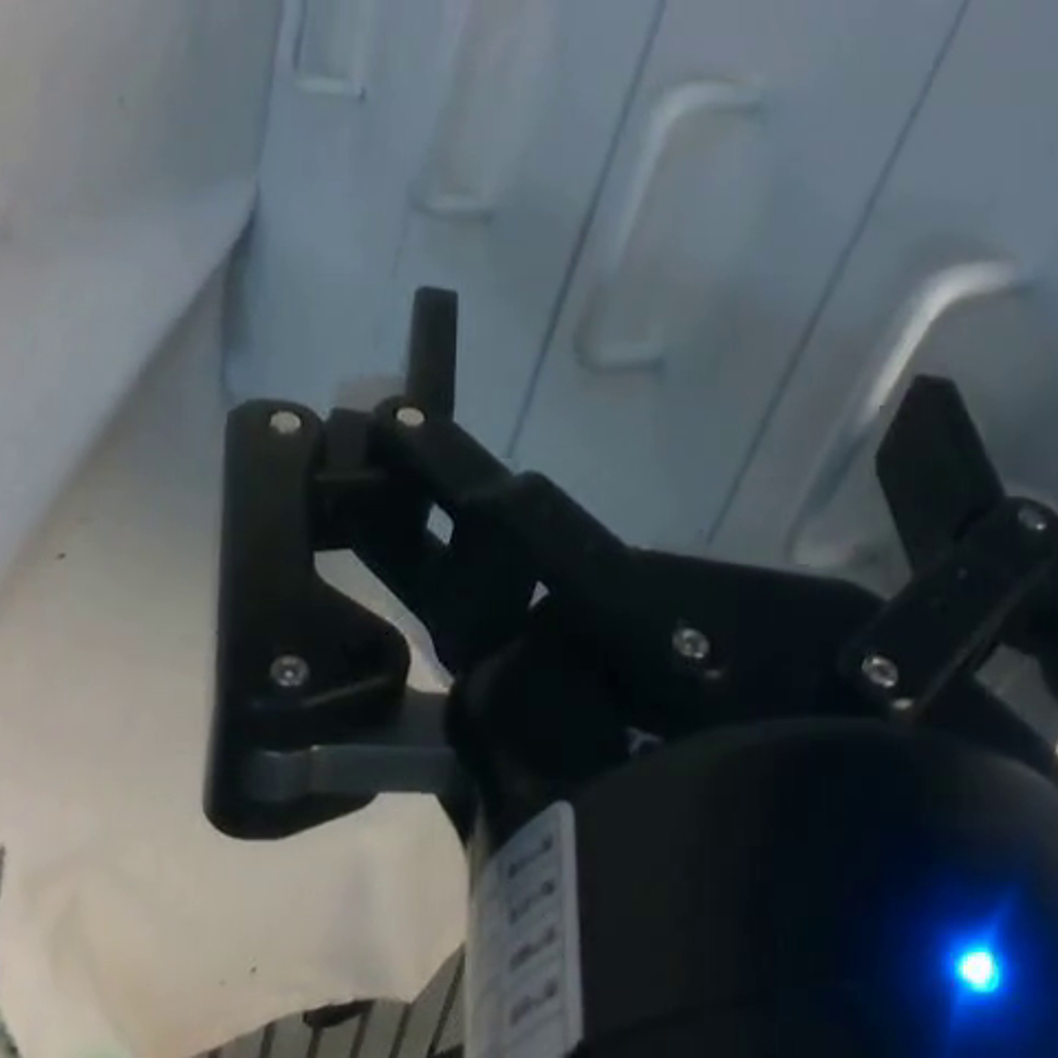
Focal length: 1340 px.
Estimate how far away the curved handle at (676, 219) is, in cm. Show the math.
Physical size ≈ 6.9 cm
Edges: (628, 370), (721, 82)
Apparent size = √((721 − 628)² + (370 − 82)²) = 303 px
Depth = focal length × physical size / apparent size = 1340 × 6.9 / 303 = 30.5 cm
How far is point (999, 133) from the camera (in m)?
0.238
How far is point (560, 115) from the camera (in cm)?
33.8
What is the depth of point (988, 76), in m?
0.239
